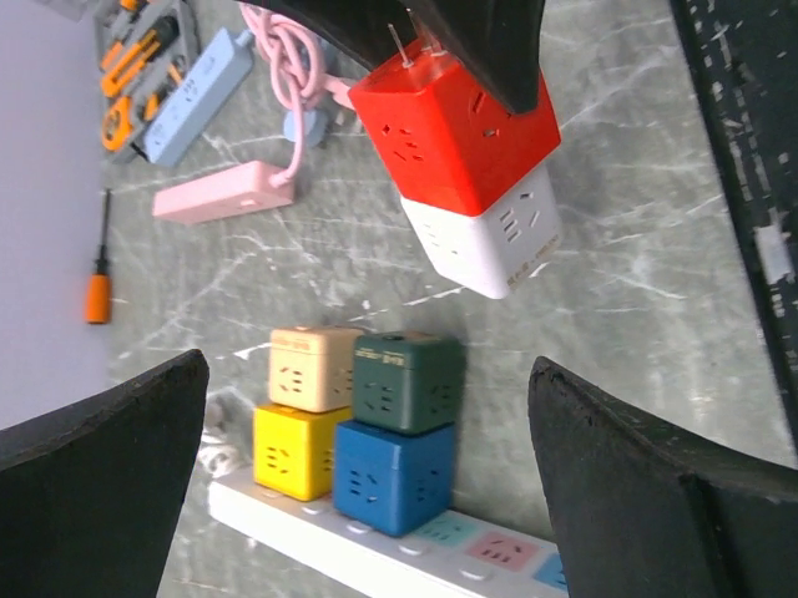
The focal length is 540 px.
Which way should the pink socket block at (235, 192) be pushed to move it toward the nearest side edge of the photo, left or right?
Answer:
left
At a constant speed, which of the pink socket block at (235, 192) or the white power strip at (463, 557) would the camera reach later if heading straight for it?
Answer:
the pink socket block
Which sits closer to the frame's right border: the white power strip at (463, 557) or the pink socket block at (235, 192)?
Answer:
the white power strip
